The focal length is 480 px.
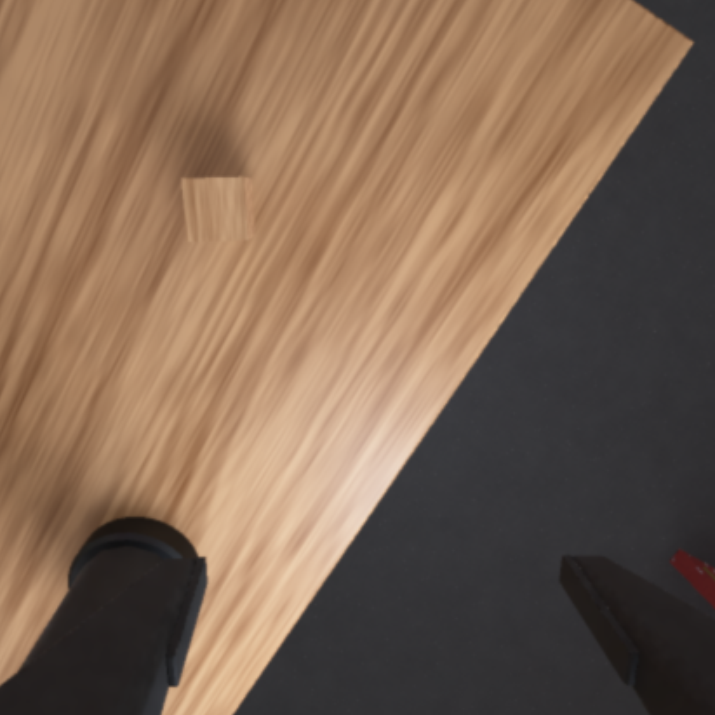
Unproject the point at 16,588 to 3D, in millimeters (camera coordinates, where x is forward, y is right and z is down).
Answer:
(354, -256, 171)

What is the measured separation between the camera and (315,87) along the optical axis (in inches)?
10.21

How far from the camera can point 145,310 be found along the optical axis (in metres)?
0.29

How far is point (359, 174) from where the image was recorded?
0.911 feet

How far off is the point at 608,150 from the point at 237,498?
0.33 m

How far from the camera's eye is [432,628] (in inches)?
55.48

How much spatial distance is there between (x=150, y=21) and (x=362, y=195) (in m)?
0.15

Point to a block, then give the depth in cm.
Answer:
(218, 209), 24.6 cm

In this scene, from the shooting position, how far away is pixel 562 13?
259 millimetres

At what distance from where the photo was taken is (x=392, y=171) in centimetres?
27.9

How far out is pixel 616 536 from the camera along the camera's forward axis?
1.35m

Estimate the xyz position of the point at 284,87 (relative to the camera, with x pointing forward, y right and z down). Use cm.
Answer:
(25.8, -4.3, -15.6)

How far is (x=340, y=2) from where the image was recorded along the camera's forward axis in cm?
24.6
